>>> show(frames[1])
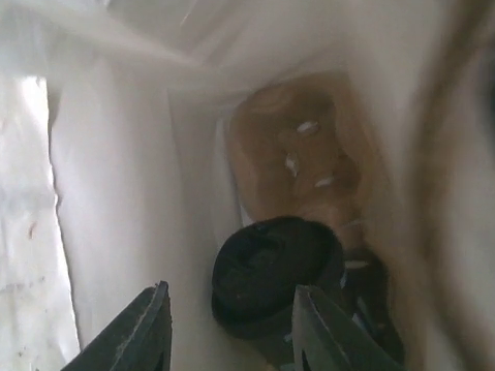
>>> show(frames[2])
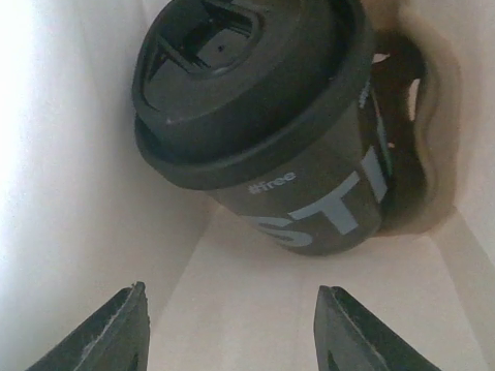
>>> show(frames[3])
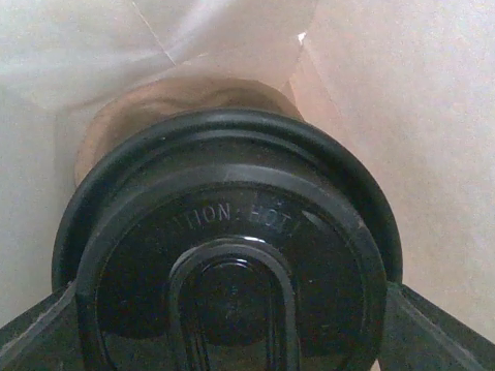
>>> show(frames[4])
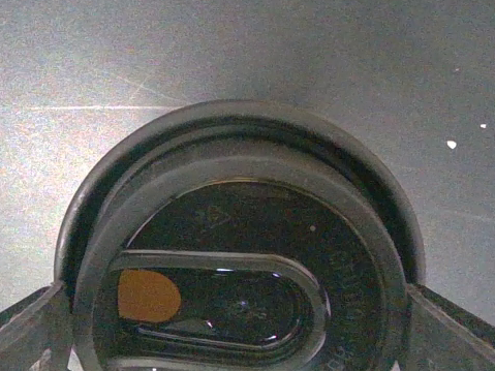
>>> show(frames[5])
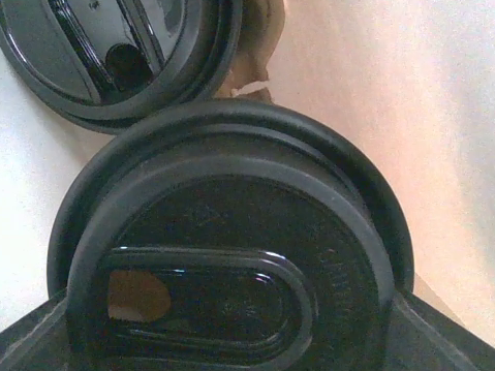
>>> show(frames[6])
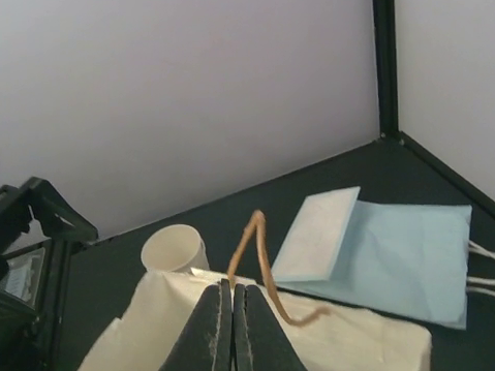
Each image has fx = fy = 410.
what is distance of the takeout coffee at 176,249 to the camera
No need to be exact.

approx. 0.61 m

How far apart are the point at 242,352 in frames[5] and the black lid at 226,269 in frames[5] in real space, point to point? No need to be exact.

approx. 0.02 m

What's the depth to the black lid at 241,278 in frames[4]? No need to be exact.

approx. 0.09 m

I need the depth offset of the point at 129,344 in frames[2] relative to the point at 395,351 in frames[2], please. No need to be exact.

approx. 0.02 m

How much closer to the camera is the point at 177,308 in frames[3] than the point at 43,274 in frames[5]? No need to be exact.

0.11 m

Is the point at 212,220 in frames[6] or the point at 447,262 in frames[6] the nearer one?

the point at 447,262 in frames[6]

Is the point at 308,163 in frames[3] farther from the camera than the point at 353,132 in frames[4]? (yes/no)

no

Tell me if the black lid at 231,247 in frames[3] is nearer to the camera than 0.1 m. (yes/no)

yes

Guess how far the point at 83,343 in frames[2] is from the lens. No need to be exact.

approx. 0.07 m

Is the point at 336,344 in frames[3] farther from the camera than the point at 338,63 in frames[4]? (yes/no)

no

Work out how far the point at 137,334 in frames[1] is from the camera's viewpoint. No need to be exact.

approx. 0.07 m

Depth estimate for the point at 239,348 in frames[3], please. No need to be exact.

approx. 0.09 m

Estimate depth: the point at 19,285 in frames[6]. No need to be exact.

approx. 0.75 m

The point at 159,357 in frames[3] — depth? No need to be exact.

approx. 0.09 m

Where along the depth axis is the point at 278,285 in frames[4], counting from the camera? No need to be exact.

approx. 0.09 m

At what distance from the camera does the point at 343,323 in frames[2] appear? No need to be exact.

approx. 0.08 m

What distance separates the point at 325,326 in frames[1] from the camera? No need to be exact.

approx. 0.08 m

